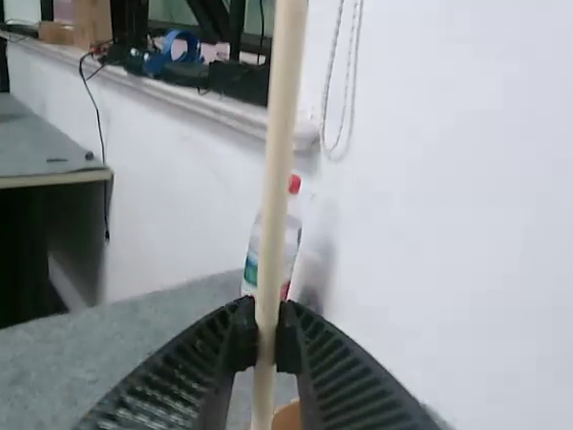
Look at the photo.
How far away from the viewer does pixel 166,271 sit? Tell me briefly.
That's 0.941 m.
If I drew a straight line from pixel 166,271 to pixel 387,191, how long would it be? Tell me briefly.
0.568 m or so.
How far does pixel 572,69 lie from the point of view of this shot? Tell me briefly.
0.375 m from the camera.
